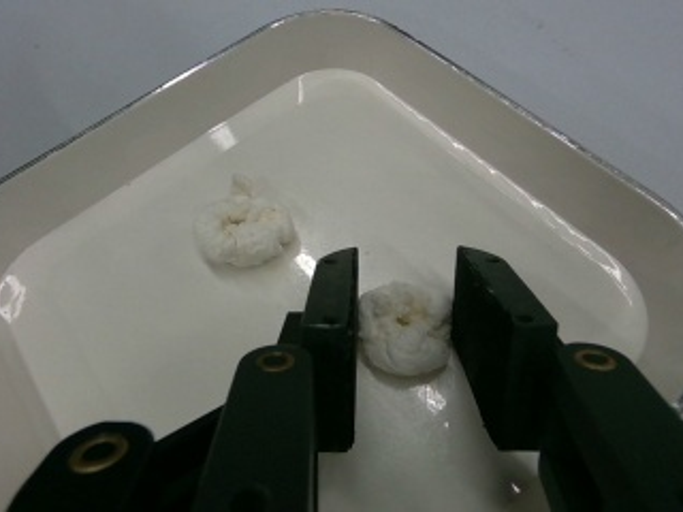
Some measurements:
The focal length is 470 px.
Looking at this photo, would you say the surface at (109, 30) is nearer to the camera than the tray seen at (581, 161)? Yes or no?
no
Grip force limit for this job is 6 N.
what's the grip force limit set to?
The grip force limit is 6 N.
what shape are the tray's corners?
Rounded
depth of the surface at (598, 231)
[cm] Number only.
11.4
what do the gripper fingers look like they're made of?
They look like dark plastic with small brass-coloured rings set in them.
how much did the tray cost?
Can't tell the tray's price from a photo.
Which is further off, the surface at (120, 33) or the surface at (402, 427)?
surface at (120, 33)
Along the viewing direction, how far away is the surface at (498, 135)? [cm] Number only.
12.6
